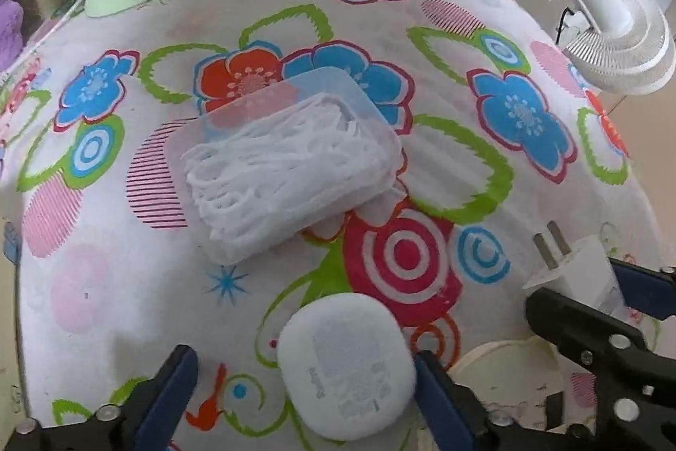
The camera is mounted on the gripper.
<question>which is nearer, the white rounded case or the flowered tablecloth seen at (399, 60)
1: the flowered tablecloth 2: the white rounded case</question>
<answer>2</answer>
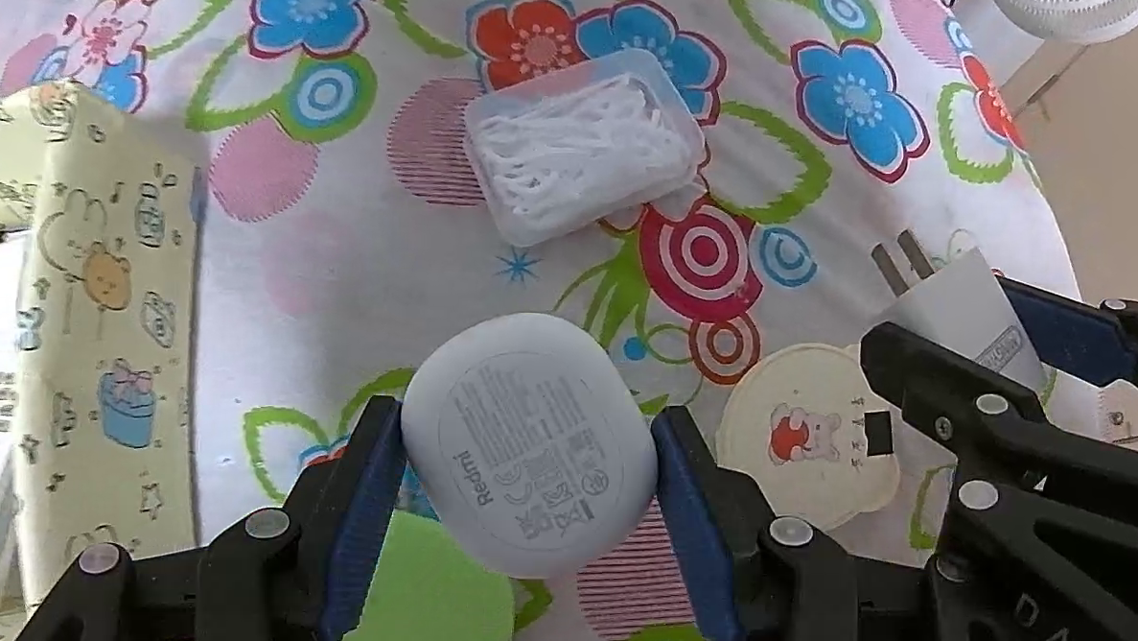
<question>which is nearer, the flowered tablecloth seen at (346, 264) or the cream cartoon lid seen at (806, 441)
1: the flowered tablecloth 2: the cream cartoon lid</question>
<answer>2</answer>
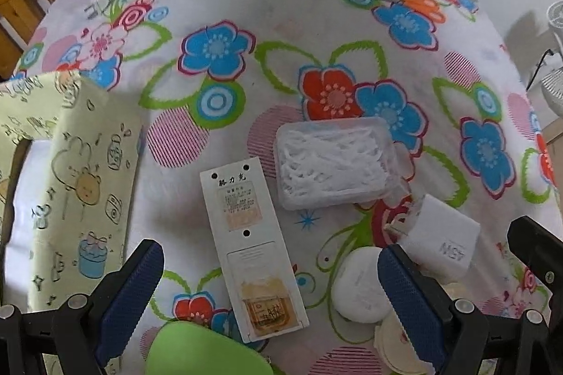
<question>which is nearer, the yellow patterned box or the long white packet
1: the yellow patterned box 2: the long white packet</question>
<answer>2</answer>
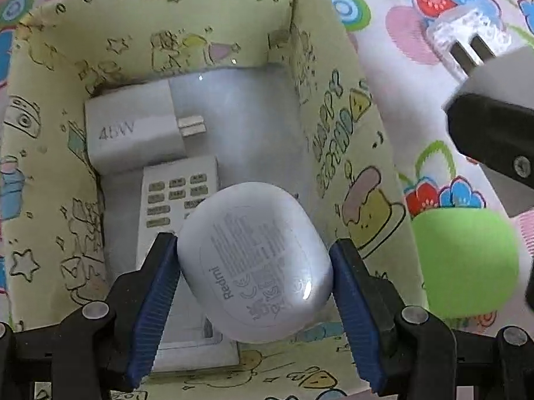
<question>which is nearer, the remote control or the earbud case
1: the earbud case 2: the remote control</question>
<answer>1</answer>
